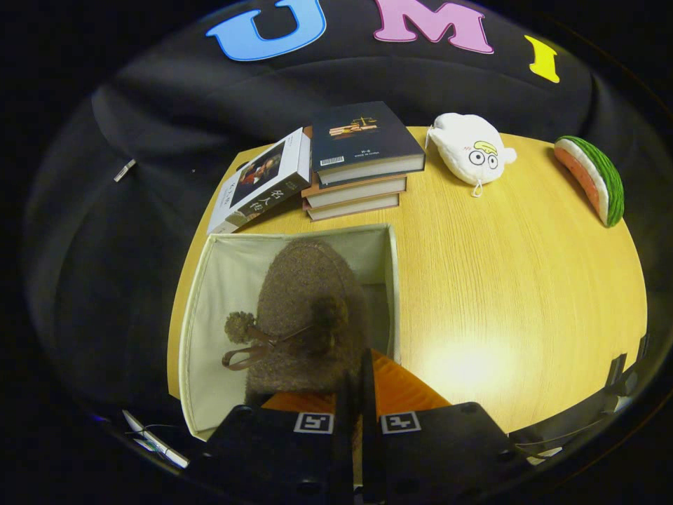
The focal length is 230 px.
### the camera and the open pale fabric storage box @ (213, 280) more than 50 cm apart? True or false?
false

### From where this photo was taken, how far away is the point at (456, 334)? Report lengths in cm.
27.0 cm

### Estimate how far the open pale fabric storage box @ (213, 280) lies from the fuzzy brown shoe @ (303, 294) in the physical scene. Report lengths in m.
0.163 m

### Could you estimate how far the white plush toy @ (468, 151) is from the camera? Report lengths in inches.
12.8 in

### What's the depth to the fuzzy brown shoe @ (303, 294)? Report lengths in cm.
14.5 cm

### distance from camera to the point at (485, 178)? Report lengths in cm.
34.0 cm

